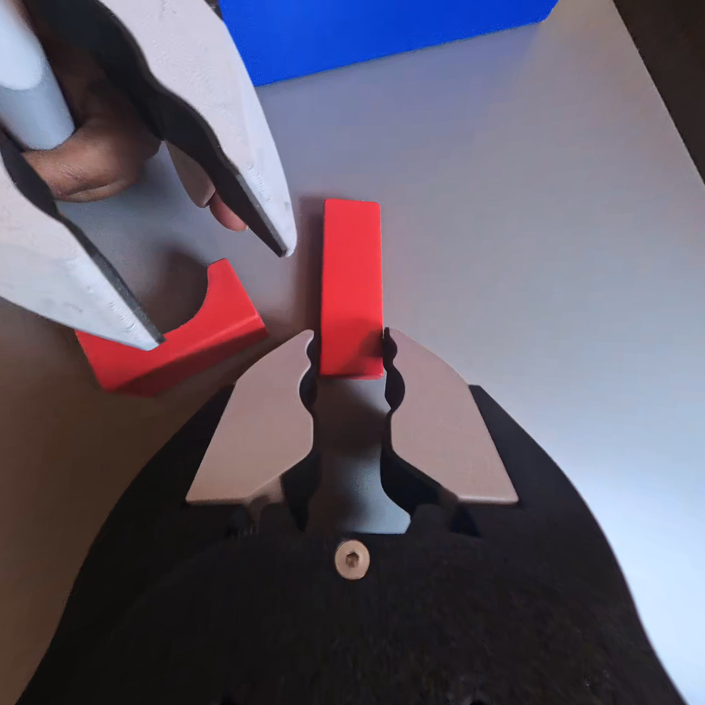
[request] What's the distance to the spot at pixel (81, 129) from the camera position (centimetres)? Reply in plain English.
[reply] It's roughly 10.3 cm from the lens.
[request] Please report the distance between the lens and the spot at pixel (286, 387). (in centimetres) Reply in plain English.
[reply] Approximately 9.3 cm.
[request] What depth does the camera see the spot at pixel (246, 2) at (centimetres)? Reply in plain English.
[reply] Looks like 13.8 cm.
[request] What depth would a depth sensor at the camera report for the spot at pixel (274, 225) (centimetres)? Reply in plain English.
[reply] Roughly 7.5 cm from the viewpoint.
